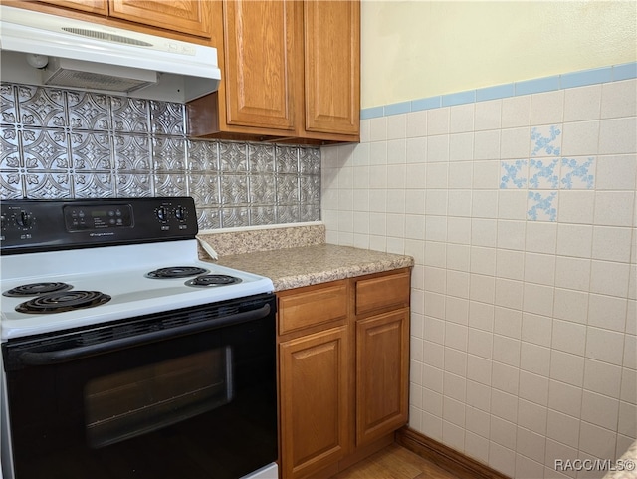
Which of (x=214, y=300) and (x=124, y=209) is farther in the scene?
(x=124, y=209)

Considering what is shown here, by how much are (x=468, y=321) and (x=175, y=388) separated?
1158 millimetres

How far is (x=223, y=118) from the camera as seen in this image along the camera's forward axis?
1711mm

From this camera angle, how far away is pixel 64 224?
1.55 metres

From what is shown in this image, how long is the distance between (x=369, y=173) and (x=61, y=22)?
1.36 metres

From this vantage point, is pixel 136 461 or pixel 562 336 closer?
pixel 136 461

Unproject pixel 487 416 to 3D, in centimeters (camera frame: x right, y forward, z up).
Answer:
(67, 179, -71)

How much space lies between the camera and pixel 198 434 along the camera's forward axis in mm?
1335

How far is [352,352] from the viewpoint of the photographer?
181 cm

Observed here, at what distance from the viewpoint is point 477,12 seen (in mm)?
1720

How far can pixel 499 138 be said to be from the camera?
1.68 metres

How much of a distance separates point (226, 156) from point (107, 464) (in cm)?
130

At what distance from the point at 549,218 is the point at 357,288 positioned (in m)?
0.74

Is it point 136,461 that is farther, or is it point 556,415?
point 556,415

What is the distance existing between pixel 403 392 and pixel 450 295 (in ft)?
1.70

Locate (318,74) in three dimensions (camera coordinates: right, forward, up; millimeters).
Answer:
(2, 1985, 729)

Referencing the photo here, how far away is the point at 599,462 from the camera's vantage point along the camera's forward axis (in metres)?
1.49

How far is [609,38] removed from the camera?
4.59ft

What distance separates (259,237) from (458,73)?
44.2 inches

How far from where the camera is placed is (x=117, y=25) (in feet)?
4.77

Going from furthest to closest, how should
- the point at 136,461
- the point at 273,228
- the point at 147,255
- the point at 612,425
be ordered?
the point at 273,228, the point at 147,255, the point at 612,425, the point at 136,461

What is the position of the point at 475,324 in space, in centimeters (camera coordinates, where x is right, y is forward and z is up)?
(63, 181, -34)

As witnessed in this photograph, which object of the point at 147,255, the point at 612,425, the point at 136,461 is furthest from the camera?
the point at 147,255
